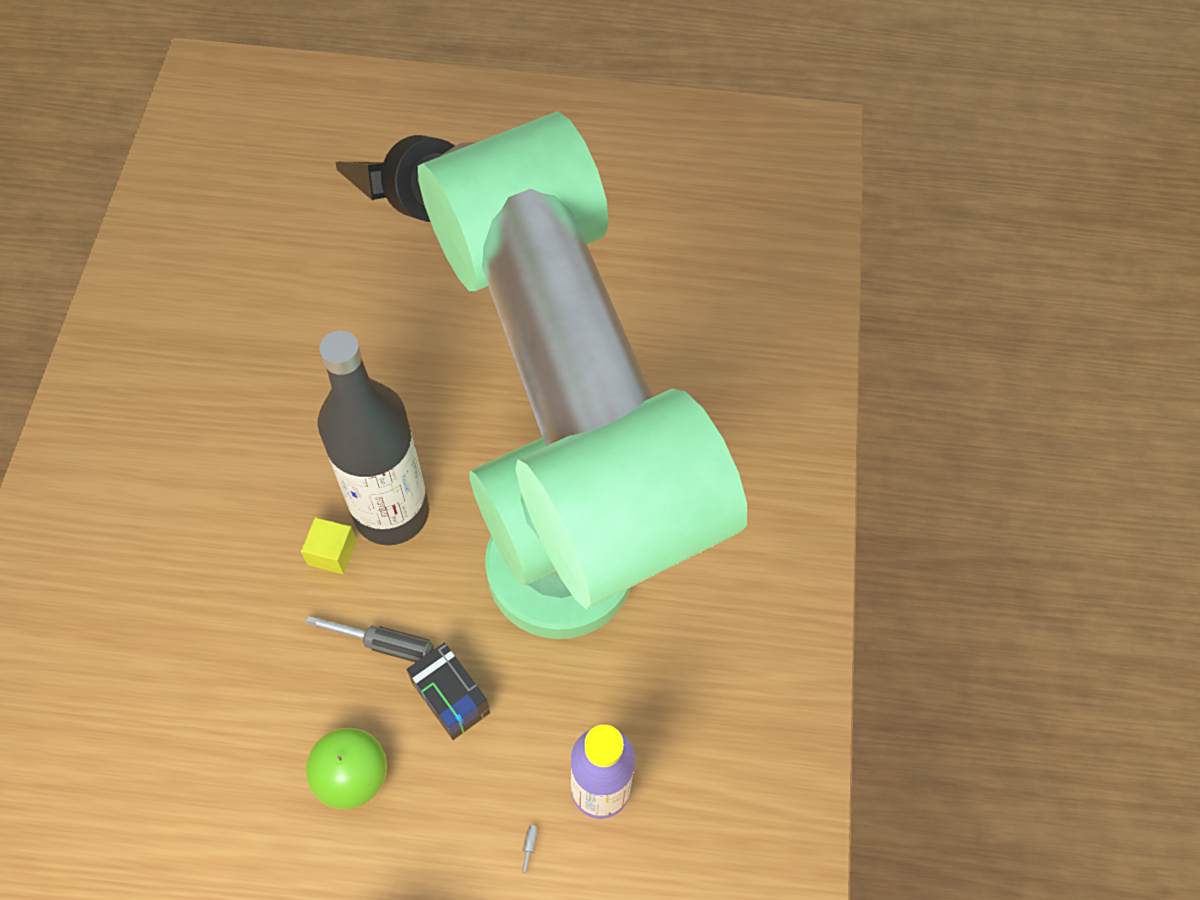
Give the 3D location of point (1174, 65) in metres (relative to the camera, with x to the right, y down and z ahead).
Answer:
(1.129, -0.756, 2.397)

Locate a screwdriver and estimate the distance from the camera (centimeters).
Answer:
(380,639), 113.0 centimeters

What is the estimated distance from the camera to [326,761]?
3.399ft

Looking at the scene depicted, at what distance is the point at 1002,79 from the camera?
237.2 cm

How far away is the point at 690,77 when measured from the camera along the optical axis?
2.36 metres

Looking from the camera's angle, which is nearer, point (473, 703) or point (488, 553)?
point (473, 703)

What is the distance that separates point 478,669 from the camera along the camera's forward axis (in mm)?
1140

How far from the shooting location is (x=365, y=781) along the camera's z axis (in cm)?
103.8

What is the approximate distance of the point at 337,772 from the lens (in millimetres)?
1032

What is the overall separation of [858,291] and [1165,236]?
114.3 cm

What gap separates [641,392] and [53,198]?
5.751 feet

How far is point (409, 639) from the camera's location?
1130mm

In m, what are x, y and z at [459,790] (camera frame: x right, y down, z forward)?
(-0.125, 0.304, 1.088)

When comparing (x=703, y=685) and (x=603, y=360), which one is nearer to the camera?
(x=603, y=360)

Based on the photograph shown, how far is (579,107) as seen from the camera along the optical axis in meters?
1.47

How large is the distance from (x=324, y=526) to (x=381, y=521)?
0.06 meters

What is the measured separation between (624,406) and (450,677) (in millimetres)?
393

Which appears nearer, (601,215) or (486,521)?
(601,215)
